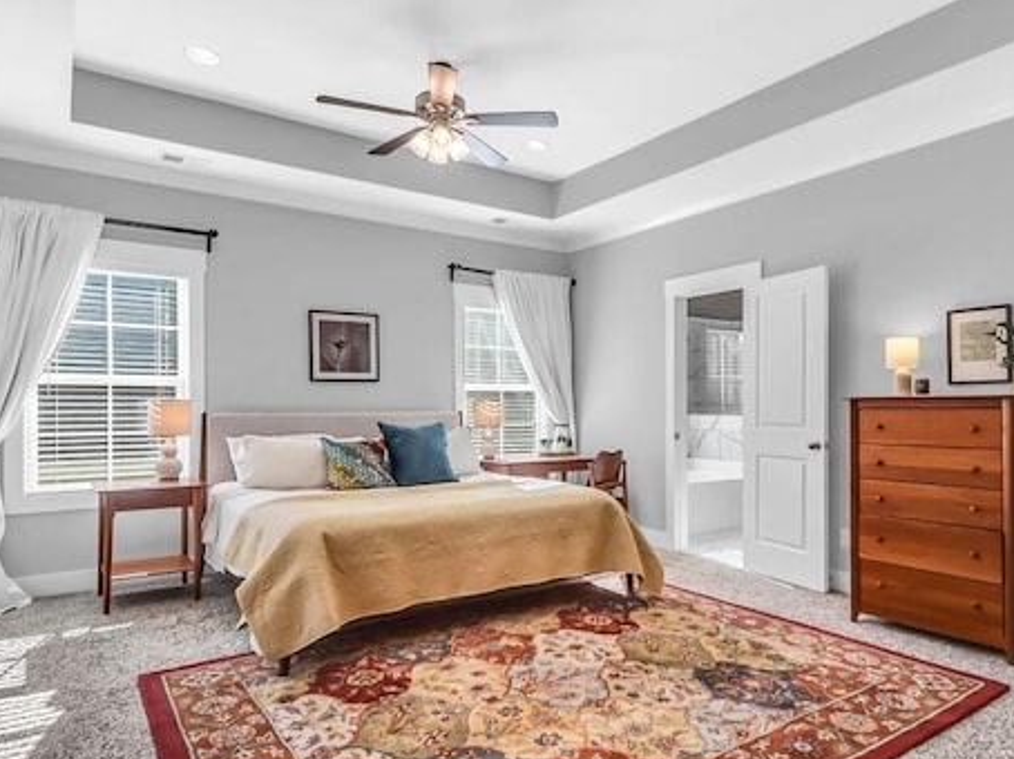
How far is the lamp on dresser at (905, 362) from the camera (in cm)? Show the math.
Edge pixels: (902, 335), (902, 395)
Actual size ~ 31.4 cm
Apparent size = 395 - 335 = 60 px
Focal length ~ 710 px
Depth = focal length * actual size / apparent size = 710 * 31.4 / 60 = 371.6 cm
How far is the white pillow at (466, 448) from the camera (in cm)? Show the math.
Edge pixels: (457, 426), (469, 476)
Actual size ~ 37.7 cm
Apparent size = sqrt((469 - 457)**2 + (476 - 426)**2) = 51 px
Depth = focal length * actual size / apparent size = 710 * 37.7 / 51 = 524.8 cm
